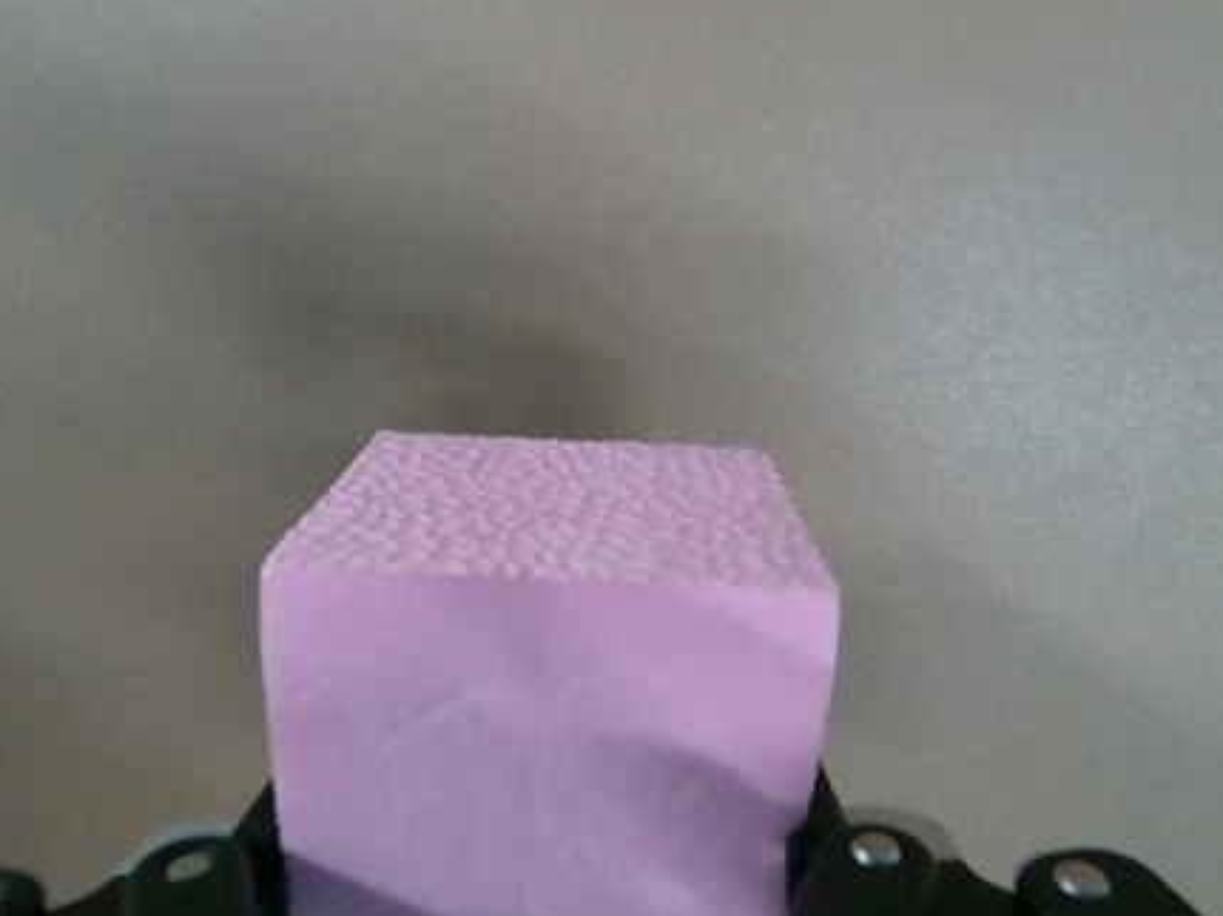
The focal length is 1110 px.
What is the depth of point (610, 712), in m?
0.11
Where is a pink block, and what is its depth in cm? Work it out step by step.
Location: (553, 650)
Endpoints: (271, 725), (823, 725)
Apparent size = 823 - 271 = 552 px
True size ≈ 5.7 cm
Distance = focal length * true size / apparent size = 1110 * 5.7 / 552 = 11.5 cm
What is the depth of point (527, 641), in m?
0.11
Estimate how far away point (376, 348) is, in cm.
24.6
